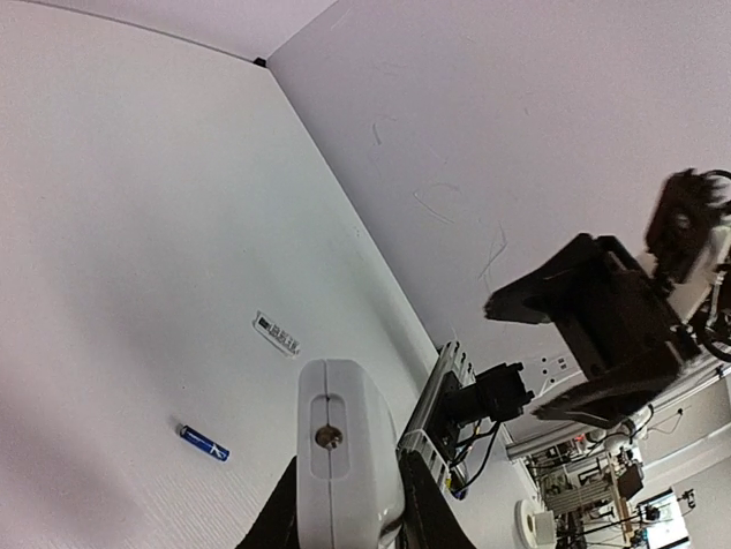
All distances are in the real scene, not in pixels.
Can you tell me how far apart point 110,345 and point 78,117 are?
0.777 ft

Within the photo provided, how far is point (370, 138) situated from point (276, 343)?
0.50 metres

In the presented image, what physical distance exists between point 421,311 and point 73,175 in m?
0.67

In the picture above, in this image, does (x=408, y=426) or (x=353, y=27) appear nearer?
(x=408, y=426)

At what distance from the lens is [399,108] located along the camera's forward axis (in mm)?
722

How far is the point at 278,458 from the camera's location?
32.7cm

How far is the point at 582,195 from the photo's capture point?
2.116 ft

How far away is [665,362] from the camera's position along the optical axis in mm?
156

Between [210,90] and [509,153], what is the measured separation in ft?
1.74

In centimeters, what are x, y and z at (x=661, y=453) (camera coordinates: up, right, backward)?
(-177.4, 292.7, -284.4)

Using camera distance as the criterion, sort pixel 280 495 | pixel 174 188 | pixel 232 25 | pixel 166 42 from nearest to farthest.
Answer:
1. pixel 280 495
2. pixel 174 188
3. pixel 166 42
4. pixel 232 25

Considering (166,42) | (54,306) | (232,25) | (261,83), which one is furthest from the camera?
(261,83)

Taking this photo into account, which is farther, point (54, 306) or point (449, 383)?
point (449, 383)

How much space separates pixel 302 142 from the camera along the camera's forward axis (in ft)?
2.36

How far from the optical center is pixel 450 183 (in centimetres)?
72.6

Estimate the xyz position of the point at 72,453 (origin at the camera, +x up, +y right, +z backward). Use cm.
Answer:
(-11.5, -18.6, -18.3)

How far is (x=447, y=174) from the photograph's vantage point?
723 millimetres

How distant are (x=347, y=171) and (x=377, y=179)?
2.59 inches

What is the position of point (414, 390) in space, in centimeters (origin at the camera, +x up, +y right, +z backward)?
(-18.5, 7.9, -60.6)

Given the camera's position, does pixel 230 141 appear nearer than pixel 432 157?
Yes

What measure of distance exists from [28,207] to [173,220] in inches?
6.00

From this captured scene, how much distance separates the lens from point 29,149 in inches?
9.36

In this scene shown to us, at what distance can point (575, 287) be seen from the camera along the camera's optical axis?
0.723ft
